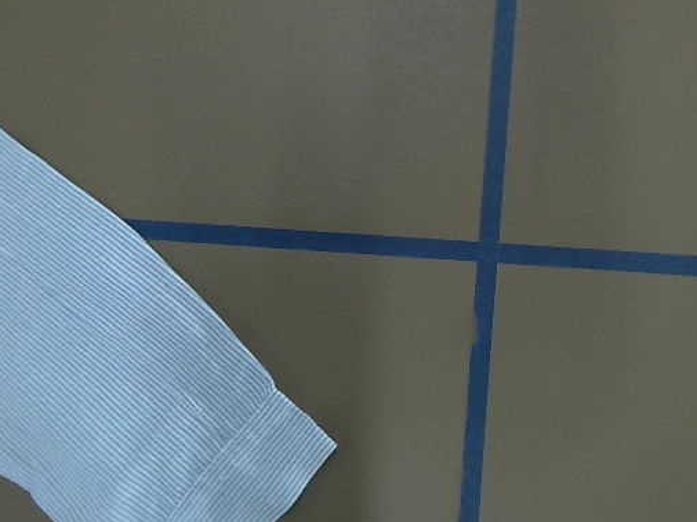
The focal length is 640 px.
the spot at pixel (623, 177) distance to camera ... 307 millimeters.
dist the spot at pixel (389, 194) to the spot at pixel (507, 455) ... 141 millimeters.
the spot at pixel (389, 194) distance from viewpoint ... 318 millimeters.
